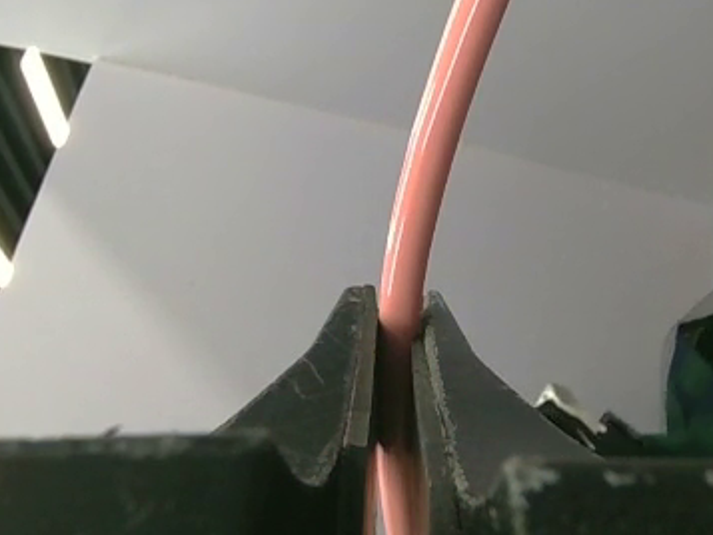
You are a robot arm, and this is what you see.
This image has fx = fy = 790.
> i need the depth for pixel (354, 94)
103.5 centimeters
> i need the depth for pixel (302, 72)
101.5 centimeters
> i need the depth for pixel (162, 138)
104.4 centimeters
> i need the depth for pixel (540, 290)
102.8 centimeters
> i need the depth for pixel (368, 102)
104.4 centimeters
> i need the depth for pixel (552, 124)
101.3 centimeters
